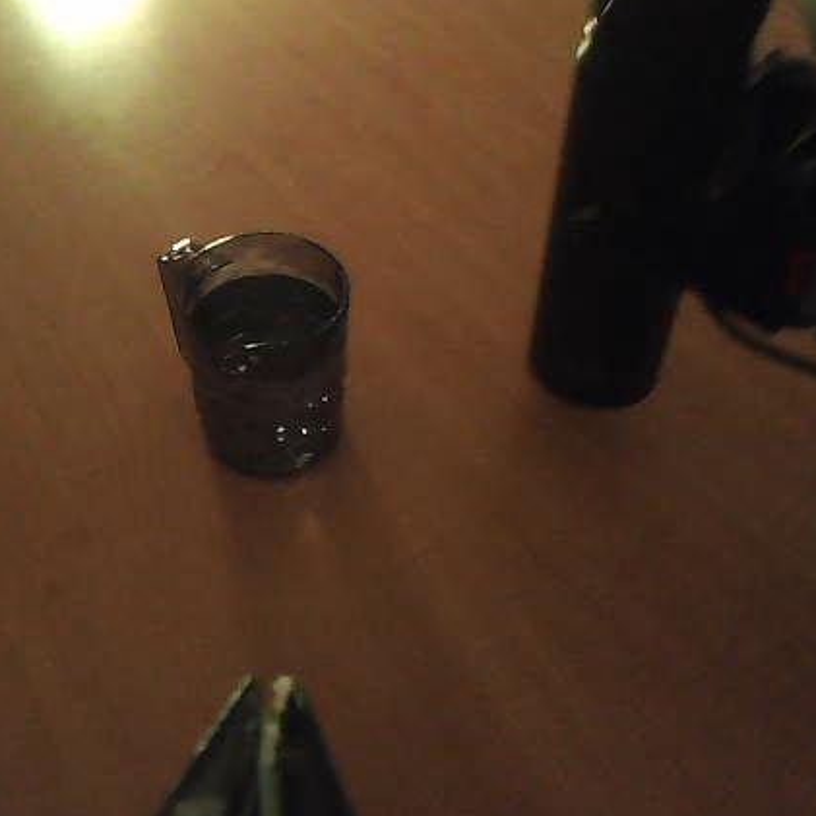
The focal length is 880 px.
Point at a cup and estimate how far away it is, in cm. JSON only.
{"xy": [254, 299], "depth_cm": 44.1}
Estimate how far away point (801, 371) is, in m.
0.50
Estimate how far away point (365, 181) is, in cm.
61.8
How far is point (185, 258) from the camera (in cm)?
42.5
